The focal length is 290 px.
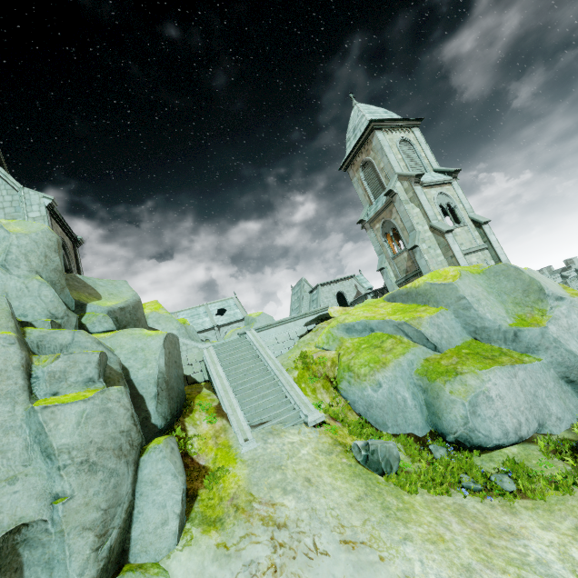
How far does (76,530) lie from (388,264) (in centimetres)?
2437

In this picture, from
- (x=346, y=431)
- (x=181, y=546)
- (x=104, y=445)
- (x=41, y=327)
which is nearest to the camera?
(x=104, y=445)

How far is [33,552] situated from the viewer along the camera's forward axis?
17.3 ft

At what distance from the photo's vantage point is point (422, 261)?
21.4 meters

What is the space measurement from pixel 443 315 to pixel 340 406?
6.53 metres

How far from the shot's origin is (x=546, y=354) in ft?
38.2

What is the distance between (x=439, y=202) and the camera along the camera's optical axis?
22.5 metres

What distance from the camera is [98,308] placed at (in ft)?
37.6

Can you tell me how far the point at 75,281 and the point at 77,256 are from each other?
7.52 m

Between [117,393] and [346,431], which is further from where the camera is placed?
[346,431]

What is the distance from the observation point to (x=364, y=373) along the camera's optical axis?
12.4 m

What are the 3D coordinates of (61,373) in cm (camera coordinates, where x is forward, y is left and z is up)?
(688, 539, -199)

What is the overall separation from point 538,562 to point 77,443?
10515 millimetres

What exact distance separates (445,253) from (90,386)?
21750 mm

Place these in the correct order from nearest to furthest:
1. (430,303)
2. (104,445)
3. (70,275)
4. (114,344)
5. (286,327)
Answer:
(104,445) → (114,344) → (70,275) → (430,303) → (286,327)

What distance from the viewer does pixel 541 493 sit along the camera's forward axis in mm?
8217

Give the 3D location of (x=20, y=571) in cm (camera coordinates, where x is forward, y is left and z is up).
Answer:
(514, 476, -501)

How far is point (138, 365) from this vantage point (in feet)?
31.8

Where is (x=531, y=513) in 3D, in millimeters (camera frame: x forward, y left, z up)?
(7943, -6641, -6142)

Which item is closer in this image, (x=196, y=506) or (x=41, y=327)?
(x=196, y=506)

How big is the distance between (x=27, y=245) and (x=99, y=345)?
176 inches

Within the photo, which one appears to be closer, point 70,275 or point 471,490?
point 471,490

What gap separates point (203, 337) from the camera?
167ft
